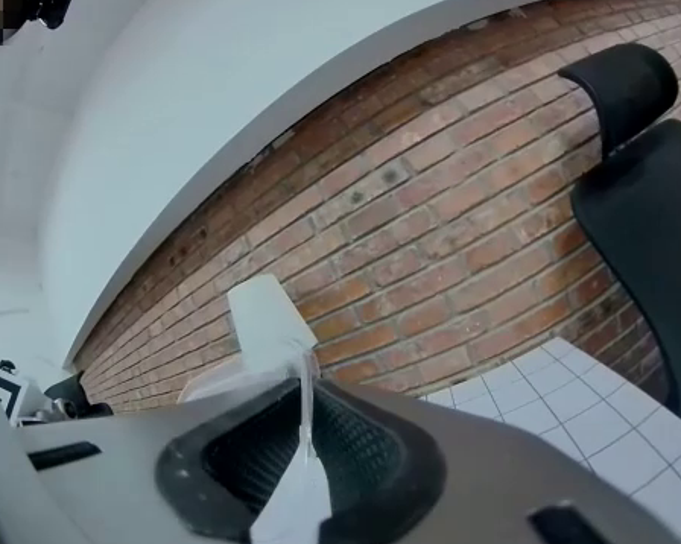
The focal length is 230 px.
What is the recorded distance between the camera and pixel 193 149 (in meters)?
0.456

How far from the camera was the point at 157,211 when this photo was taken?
50.5 centimetres

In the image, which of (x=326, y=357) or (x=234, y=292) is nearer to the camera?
(x=234, y=292)

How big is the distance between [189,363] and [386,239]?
30.91 inches

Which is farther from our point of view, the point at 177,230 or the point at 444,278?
the point at 177,230

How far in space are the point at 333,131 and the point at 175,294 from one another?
2.406 feet

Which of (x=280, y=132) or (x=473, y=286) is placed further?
(x=280, y=132)

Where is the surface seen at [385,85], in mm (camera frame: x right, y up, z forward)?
(120, 440, 463)

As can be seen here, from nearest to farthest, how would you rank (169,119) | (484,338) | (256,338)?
(256,338) < (484,338) < (169,119)

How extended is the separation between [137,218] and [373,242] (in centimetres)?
70.0

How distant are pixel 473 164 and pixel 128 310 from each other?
4.562 feet

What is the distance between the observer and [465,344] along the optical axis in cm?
45.5

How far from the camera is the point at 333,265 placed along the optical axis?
20.67 inches

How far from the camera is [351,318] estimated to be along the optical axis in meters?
0.520

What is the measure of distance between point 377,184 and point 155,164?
24.54 inches

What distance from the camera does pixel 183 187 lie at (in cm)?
47.2

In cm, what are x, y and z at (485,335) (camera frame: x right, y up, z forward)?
(30.4, -12.9, 44.3)

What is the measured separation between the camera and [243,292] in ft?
1.378

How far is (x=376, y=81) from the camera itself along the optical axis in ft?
1.533

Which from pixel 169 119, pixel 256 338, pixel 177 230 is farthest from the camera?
pixel 177 230

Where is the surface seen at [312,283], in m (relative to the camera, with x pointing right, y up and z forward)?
(-0.066, -0.027, 0.542)

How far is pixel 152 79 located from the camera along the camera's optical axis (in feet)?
1.687

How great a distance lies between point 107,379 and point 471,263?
2.034 m
